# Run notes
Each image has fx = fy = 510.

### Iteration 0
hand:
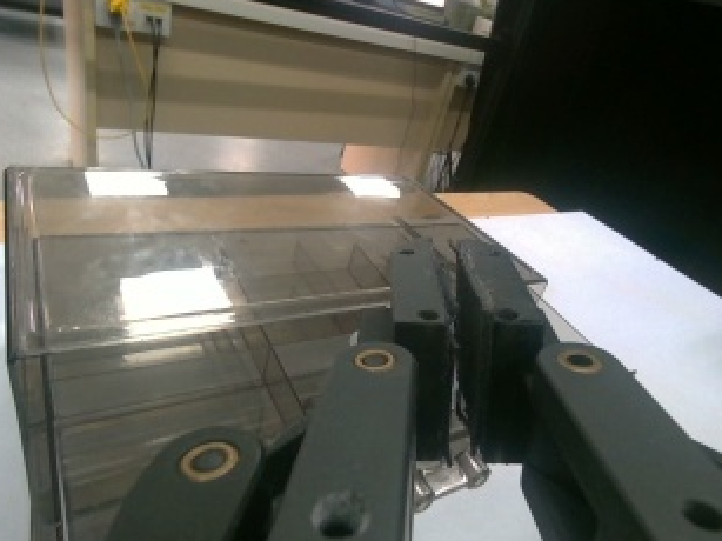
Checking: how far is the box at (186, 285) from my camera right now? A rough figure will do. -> ~195 mm

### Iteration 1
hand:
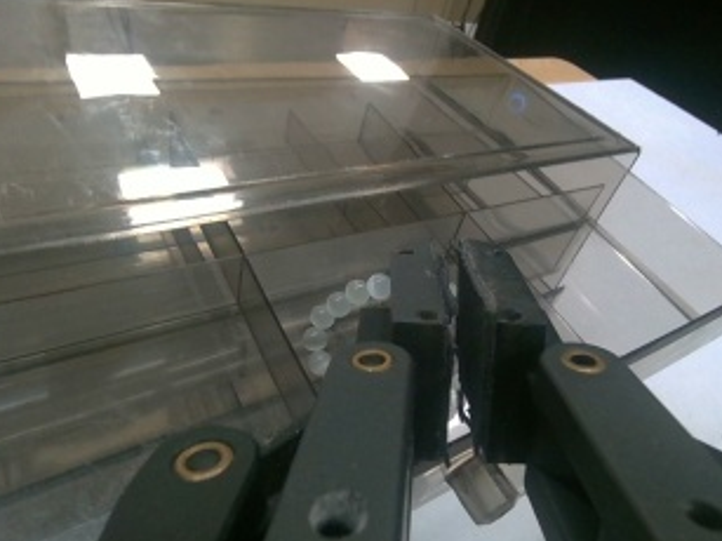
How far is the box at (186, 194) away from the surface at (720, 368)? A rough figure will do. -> ~281 mm
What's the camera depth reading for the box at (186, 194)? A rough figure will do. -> ~114 mm
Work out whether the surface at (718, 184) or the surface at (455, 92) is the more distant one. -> the surface at (718, 184)
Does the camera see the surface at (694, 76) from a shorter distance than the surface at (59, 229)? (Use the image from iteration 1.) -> no
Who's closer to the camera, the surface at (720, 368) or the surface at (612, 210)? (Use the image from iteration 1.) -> the surface at (612, 210)
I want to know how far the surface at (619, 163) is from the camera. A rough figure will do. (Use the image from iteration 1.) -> ~185 mm
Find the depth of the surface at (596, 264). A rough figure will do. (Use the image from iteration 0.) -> ~589 mm
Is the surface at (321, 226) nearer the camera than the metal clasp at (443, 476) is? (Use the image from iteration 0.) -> no
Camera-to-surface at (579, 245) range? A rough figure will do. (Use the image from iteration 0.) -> ~629 mm
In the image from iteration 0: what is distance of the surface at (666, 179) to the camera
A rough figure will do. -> ~1161 mm
